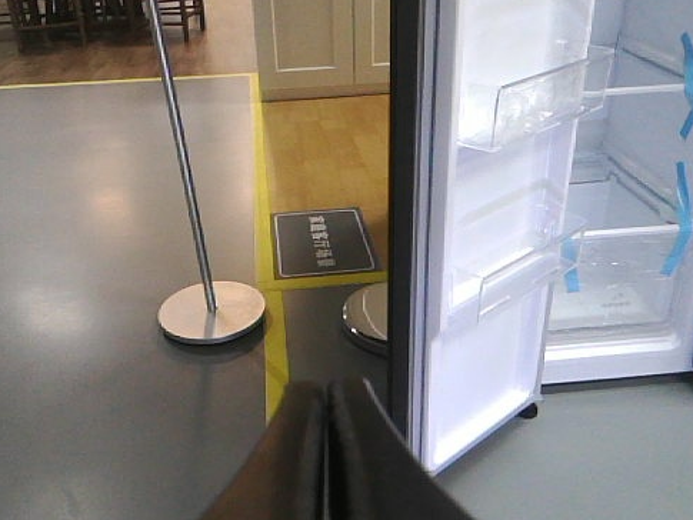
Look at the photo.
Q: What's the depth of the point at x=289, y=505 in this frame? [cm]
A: Roughly 7.9cm.
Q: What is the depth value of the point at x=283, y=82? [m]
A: Roughly 3.628m.
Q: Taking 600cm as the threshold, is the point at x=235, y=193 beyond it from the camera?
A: No.
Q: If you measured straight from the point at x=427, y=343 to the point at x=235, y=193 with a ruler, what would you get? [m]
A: Roughly 1.593m.
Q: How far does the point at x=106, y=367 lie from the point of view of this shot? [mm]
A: Roughly 1635mm.
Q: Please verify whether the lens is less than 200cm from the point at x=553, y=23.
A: Yes.
